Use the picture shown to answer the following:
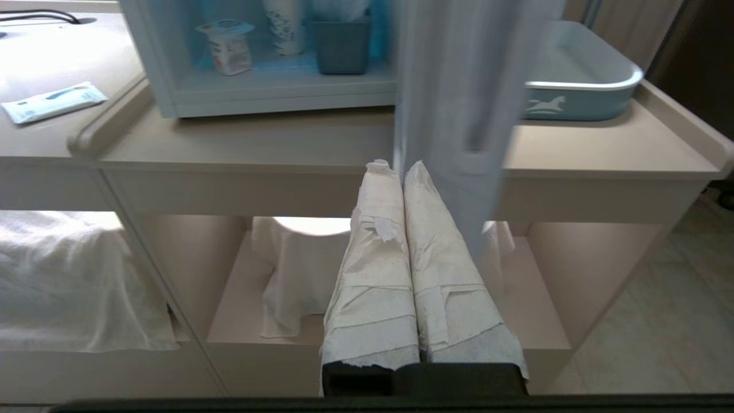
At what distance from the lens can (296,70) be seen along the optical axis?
56.5 centimetres

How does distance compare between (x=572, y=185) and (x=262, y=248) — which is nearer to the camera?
(x=572, y=185)

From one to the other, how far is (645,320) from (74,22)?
1969 mm

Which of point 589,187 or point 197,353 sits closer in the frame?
point 589,187

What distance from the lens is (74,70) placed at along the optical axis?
69.4 cm

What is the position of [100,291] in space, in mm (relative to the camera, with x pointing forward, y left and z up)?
(796, 578, -181)

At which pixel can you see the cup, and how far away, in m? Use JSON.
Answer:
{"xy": [229, 47], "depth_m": 0.518}

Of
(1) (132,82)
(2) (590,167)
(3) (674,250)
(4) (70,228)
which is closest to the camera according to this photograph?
(2) (590,167)

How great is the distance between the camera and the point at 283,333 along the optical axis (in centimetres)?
83.1

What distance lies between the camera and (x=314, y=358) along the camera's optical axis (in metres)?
0.854

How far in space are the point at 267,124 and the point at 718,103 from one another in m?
2.359

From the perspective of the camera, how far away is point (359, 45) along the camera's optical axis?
1.700ft

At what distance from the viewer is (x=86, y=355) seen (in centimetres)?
83.6

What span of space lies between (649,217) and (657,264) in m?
1.225

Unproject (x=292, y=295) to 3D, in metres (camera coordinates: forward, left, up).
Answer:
(0.810, 0.166, -0.190)

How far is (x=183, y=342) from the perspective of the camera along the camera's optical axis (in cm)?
81.1

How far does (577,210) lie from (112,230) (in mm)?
854

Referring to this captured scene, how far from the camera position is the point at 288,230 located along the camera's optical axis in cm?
74.0
